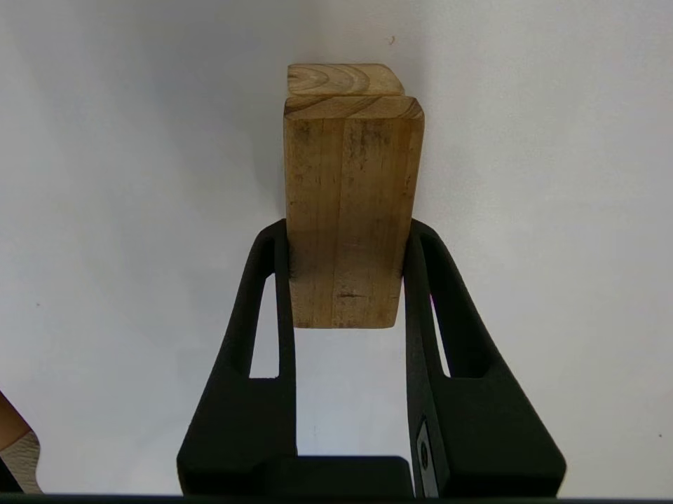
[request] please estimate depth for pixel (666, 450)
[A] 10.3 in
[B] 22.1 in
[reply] A
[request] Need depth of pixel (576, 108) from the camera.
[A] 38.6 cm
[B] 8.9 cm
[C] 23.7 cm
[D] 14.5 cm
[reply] D
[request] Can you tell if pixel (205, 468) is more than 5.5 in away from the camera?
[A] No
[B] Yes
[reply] A
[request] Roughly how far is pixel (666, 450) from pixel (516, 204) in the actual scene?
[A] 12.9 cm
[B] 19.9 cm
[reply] B
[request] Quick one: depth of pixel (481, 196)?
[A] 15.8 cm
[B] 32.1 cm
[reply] A
